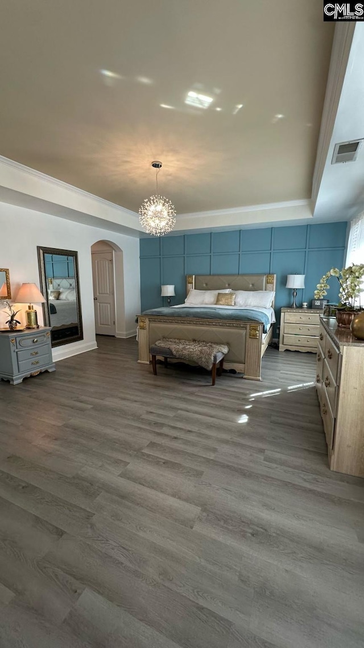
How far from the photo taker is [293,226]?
538cm

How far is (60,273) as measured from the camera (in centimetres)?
466

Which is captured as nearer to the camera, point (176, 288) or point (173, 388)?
point (173, 388)

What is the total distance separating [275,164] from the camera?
131 inches

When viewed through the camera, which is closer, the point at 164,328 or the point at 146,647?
the point at 146,647

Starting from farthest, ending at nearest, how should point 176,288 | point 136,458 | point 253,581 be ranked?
1. point 176,288
2. point 136,458
3. point 253,581

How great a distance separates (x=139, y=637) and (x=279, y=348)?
472 centimetres

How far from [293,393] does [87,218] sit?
433 cm

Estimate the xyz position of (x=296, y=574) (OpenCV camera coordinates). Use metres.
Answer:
(0.53, 1.16, 1.22)

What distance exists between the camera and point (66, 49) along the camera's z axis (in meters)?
1.71

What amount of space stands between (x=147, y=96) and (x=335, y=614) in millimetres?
3279

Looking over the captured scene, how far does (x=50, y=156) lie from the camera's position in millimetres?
3088

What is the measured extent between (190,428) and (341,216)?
4.47 m

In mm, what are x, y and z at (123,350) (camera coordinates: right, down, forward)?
(-1179, 530, 5312)

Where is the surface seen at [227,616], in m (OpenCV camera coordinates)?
(0.18, 1.18, 1.07)

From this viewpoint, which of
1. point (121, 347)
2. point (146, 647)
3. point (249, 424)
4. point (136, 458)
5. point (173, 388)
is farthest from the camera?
point (121, 347)

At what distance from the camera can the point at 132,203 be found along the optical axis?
4918 mm

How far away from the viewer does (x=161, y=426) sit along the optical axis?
8.05ft

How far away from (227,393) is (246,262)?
138 inches

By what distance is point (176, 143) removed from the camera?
9.23 ft

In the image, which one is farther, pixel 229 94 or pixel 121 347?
pixel 121 347

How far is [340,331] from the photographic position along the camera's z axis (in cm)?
219

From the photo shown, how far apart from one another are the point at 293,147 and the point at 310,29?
57.0 inches
